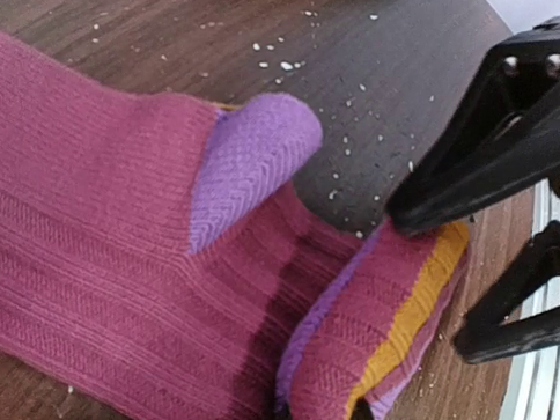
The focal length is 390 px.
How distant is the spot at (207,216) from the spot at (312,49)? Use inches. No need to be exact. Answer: 5 in.
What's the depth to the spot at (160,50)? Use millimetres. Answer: 129 mm.
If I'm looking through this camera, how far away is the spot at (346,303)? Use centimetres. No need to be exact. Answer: 9 cm.
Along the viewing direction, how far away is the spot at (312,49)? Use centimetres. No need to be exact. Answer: 17 cm.
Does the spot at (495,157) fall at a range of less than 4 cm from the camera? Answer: No.
